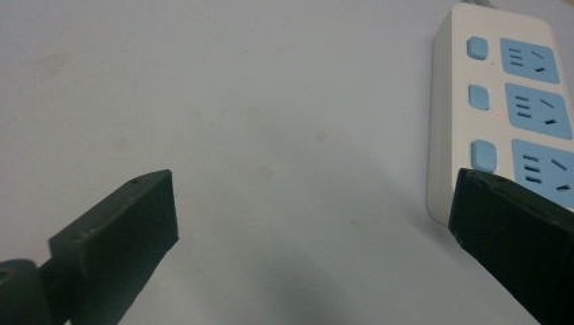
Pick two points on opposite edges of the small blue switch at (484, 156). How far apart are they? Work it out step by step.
Physical size ≈ 1.3 cm
Endpoints: (471, 156), (496, 156)
Apparent size = 496 − 471 = 25 px
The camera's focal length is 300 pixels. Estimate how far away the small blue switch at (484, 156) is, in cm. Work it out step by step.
Distance from the camera = focal length × physical size / apparent size = 300 × 1.3 / 25 = 15.6 cm
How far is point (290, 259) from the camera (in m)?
0.151
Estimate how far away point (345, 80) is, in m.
0.212
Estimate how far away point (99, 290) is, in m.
0.061
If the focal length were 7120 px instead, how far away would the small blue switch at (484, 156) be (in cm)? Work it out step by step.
Distance from the camera = focal length × physical size / apparent size = 7120 × 1.3 / 25 = 370.2 cm
